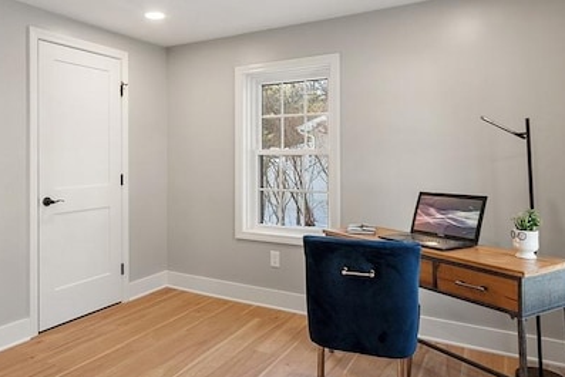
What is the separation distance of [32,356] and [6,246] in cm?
72

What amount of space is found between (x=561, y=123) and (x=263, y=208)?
2242mm

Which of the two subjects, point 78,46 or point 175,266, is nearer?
point 78,46

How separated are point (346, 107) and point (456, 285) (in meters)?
1.58

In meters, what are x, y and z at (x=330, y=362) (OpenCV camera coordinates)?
(0.28, 1.06, 2.89)

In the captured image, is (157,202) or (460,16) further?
(157,202)

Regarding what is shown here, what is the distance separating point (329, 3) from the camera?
10.1 ft

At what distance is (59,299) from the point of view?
3.22 meters

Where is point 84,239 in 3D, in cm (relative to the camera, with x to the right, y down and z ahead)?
(-157, 40, 341)

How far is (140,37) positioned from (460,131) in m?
2.69

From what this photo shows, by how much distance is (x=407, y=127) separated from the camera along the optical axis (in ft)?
10.6

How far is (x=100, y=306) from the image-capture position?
3589 millimetres

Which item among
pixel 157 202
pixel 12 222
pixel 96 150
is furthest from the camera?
pixel 157 202

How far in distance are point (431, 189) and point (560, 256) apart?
0.79 m

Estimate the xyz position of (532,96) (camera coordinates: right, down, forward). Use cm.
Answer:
(150, -57, 288)

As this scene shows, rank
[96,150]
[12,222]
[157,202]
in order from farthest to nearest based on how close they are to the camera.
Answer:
[157,202] > [96,150] > [12,222]

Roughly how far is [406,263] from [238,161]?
214 cm

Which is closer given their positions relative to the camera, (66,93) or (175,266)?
(66,93)

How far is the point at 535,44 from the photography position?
2.84 m

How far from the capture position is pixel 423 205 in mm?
2975

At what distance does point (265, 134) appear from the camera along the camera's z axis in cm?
395

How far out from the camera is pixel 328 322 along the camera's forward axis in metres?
2.17

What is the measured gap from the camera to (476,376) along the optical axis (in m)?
2.74
